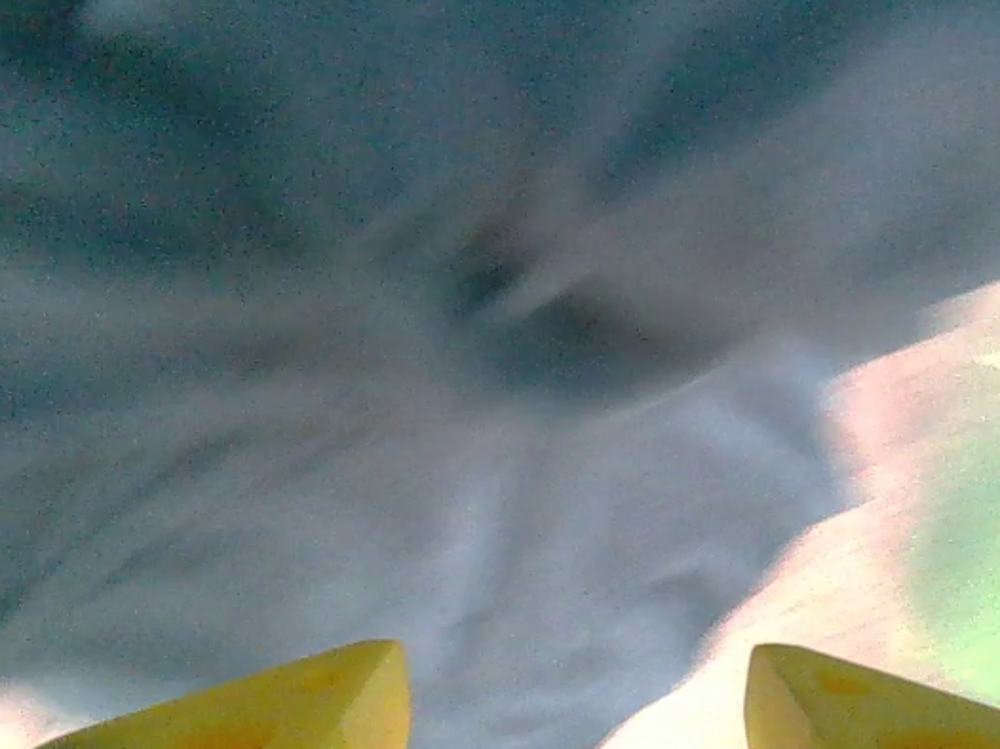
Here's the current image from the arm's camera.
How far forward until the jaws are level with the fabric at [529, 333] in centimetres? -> about 10.5 cm
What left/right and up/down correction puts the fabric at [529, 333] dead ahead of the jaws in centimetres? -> left by 1.2 cm, up by 0.5 cm
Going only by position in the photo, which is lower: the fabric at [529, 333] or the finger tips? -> the finger tips
